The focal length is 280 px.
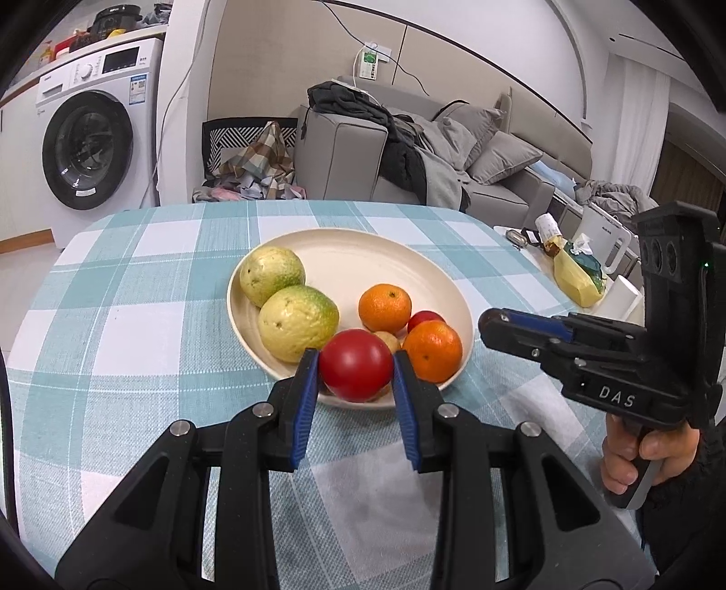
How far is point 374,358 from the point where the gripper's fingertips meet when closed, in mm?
24

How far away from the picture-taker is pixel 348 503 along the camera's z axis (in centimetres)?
11.7

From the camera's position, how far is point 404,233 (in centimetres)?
37.6

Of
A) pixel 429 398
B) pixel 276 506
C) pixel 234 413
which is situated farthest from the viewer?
pixel 234 413

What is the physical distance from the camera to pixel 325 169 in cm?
88.6

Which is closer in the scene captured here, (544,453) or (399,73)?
(544,453)

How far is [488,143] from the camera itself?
1.220m

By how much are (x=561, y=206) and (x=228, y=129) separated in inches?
74.59

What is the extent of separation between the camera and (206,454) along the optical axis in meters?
0.063

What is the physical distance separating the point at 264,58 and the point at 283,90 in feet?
0.741

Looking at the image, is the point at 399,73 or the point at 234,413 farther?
the point at 399,73

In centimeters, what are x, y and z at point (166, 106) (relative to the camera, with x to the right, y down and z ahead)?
(-66.2, -62.3, 65.9)

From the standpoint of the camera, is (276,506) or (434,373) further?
(434,373)

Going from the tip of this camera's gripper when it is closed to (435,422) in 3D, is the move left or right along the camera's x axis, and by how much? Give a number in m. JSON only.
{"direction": "right", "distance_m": 0.025}

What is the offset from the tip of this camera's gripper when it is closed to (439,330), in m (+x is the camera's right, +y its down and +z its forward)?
(0.053, -0.006, 0.038)

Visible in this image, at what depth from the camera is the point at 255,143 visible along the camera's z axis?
1233 millimetres

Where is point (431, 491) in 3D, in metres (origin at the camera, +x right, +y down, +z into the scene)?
(0.045, 0.122, 0.127)

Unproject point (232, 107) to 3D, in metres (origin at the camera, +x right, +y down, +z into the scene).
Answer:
(-0.648, -0.930, 1.144)

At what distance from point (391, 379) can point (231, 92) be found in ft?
5.127

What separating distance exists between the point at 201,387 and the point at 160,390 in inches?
1.17

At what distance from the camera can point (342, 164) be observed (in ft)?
2.802

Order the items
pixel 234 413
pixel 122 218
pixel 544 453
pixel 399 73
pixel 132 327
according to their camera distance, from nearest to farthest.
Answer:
pixel 544 453 < pixel 234 413 < pixel 132 327 < pixel 122 218 < pixel 399 73

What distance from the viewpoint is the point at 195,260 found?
245mm

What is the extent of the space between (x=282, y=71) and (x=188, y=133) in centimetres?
64.9

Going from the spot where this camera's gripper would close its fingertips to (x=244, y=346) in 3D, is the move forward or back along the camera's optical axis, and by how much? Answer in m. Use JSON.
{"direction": "forward", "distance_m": 0.021}

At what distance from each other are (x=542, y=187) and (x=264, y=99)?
5.160 ft

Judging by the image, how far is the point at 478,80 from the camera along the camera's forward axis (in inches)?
54.08
